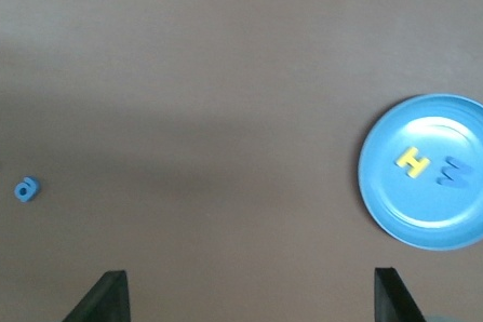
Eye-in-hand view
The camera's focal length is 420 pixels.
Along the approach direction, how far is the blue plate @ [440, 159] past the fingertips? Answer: approximately 0.369 m
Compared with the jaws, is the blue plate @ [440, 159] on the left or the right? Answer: right
